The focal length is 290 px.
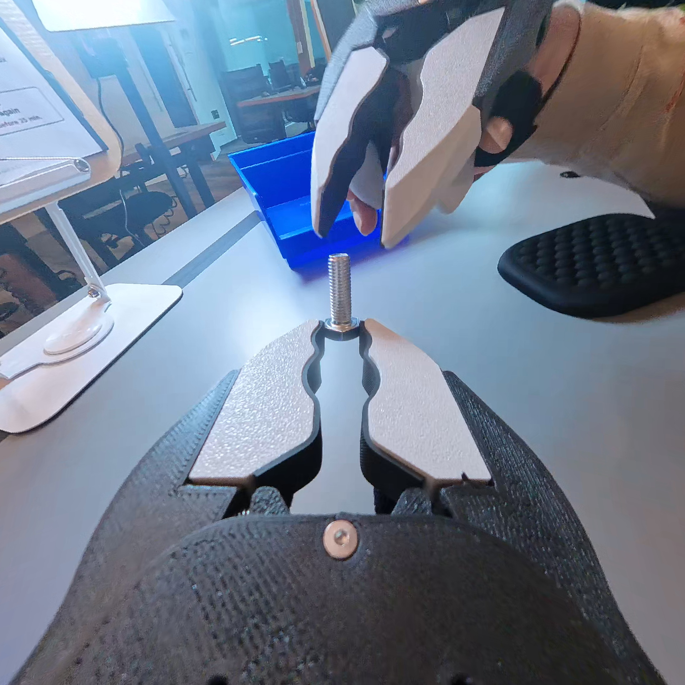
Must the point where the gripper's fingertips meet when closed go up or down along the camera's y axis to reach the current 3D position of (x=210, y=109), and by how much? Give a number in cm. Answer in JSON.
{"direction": "up", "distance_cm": 388.7}

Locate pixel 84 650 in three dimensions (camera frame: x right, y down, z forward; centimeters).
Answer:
(-3.4, 4.1, 3.8)

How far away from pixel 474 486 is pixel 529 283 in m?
0.278

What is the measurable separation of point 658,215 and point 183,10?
20.885 feet

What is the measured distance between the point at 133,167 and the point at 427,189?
2.126m

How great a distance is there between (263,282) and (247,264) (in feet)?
0.218

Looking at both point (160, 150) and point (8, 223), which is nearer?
point (160, 150)

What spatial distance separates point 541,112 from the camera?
0.186 meters

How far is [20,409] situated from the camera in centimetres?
27.8

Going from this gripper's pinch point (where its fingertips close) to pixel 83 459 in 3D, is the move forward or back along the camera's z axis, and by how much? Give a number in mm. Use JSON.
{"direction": "forward", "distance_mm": 88}

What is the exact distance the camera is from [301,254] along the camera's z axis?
15.13 inches

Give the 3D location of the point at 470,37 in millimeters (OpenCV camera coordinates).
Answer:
(50, -119, 112)

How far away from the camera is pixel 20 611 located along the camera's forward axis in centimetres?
16.6

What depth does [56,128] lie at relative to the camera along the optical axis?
0.923ft

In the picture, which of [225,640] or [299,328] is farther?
[299,328]

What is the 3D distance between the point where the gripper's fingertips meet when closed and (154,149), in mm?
681

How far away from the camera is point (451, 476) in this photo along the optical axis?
6.4cm

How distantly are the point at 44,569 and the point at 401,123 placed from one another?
0.343 meters

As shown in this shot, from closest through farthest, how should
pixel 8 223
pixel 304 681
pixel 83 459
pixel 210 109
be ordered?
pixel 304 681 < pixel 83 459 < pixel 8 223 < pixel 210 109

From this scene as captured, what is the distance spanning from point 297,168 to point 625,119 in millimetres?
496

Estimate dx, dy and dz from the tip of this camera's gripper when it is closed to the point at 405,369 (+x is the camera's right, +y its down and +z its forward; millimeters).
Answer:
(21, 18, -49)

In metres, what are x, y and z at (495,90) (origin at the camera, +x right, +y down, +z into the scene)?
(0.056, -0.092, 0.105)

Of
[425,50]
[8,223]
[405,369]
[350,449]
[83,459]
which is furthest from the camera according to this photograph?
[8,223]

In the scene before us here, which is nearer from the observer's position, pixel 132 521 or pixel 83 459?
pixel 132 521

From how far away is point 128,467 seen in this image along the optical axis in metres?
0.221

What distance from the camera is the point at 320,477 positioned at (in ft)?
0.634

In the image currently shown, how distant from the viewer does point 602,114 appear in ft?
0.616
